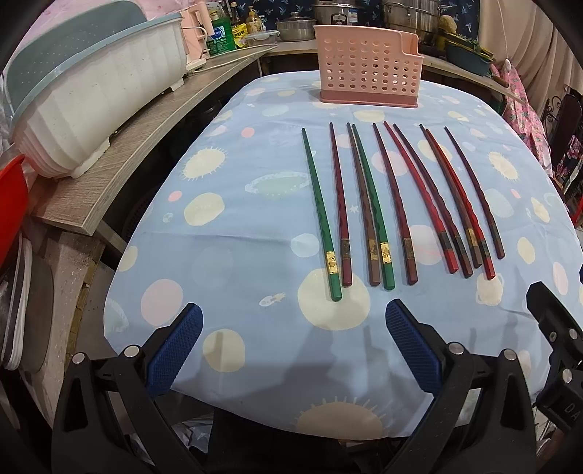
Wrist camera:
[INFO] d(the tablecloth at <232, 225>, the surface at <328, 253>): 95 mm.
[INFO] d(the surface at <297, 56>, the surface at <302, 200>): 759 mm.
[INFO] d(the surface at <217, 78>, the surface at <472, 249>): 497 mm.
[INFO] d(the surface at <192, 147>, the surface at <394, 198>): 298 mm.
[INFO] greater camera distance (the surface at <394, 198>, the surface at <297, 56>): The surface at <297, 56>.
